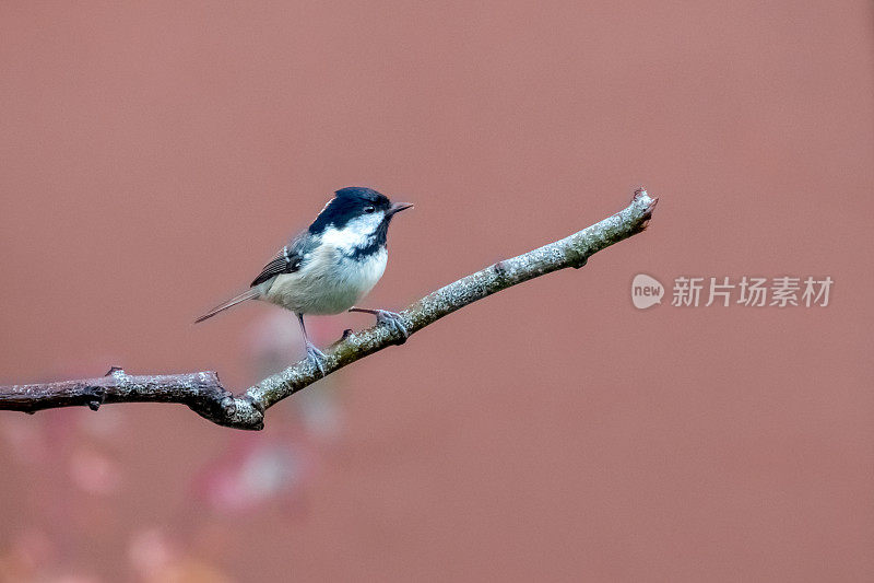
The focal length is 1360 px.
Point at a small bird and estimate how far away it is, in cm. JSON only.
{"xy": [330, 263], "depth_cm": 41.6}
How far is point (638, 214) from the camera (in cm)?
34.9
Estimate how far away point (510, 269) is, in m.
0.36
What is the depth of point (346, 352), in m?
0.36
